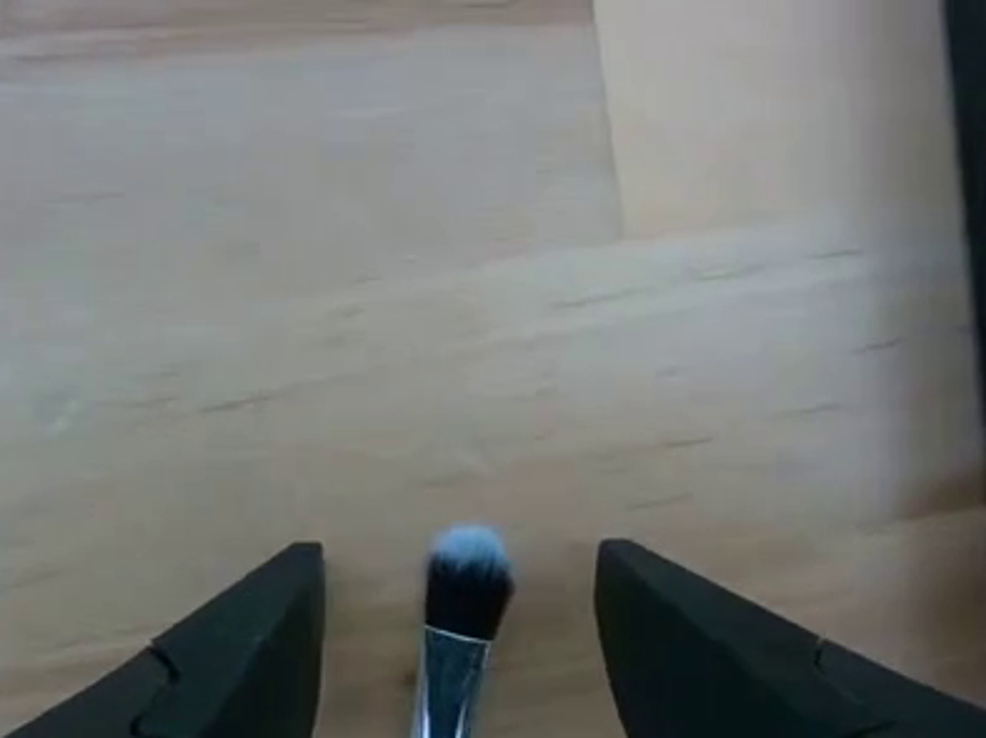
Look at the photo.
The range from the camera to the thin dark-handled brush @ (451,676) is 114 mm.
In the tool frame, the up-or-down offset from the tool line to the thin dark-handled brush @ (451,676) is 15 mm down.
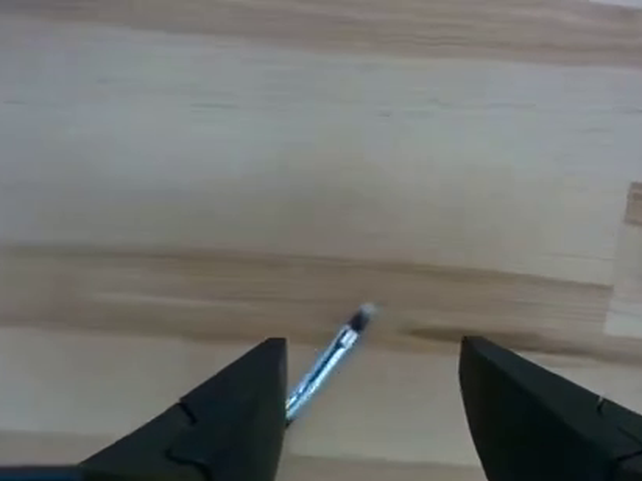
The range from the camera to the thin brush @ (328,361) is 145 mm.
